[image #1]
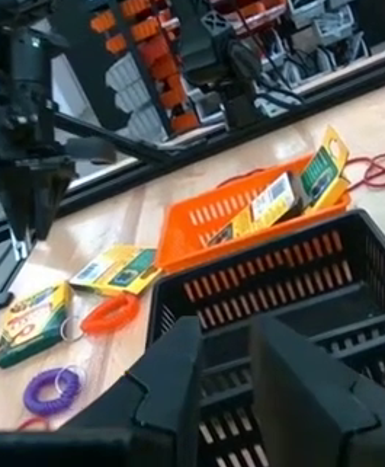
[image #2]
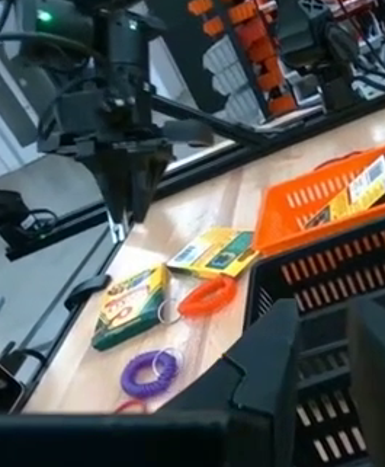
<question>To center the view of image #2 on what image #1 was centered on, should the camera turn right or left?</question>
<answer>right</answer>
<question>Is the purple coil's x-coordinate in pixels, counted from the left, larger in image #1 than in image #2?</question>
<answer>no</answer>
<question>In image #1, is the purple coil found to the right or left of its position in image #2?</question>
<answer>left</answer>
